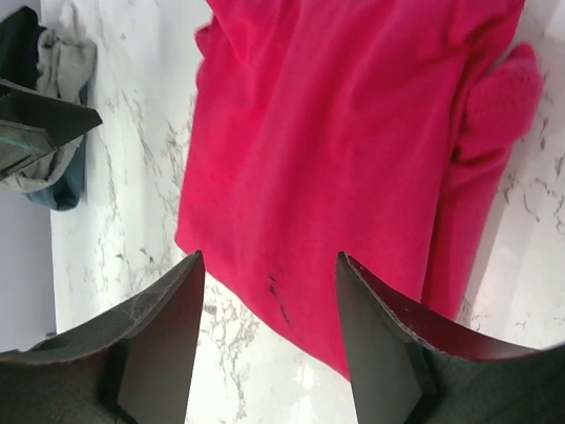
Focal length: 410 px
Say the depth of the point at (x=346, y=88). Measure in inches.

7 in

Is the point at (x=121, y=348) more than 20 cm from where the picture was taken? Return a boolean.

false

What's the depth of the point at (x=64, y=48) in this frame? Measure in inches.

19 in

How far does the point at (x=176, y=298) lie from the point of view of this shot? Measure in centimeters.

11 cm

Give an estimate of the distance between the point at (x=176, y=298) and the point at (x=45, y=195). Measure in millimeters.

509 mm

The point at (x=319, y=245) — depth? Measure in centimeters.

21 cm

